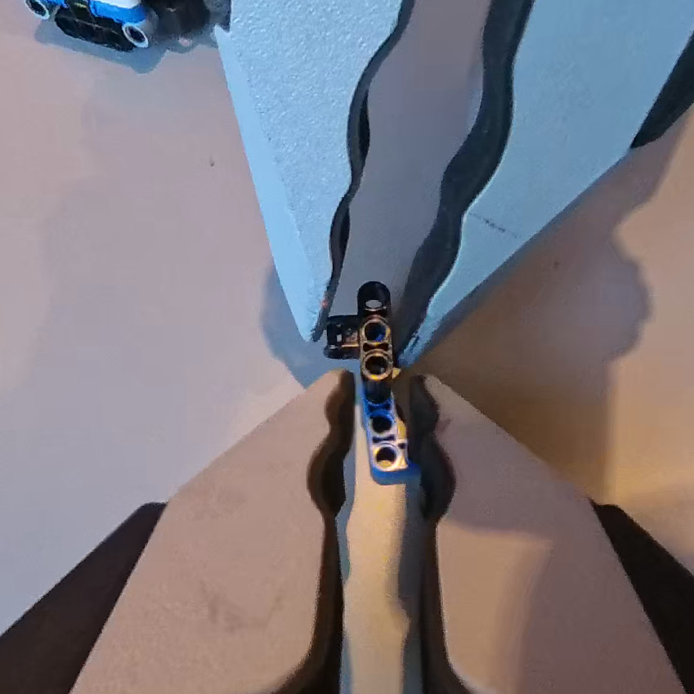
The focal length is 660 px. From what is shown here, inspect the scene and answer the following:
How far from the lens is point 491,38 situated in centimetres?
10.9

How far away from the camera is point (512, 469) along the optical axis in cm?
9.8

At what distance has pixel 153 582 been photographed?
0.080 metres

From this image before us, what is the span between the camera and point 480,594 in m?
0.076

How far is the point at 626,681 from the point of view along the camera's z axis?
0.209 feet
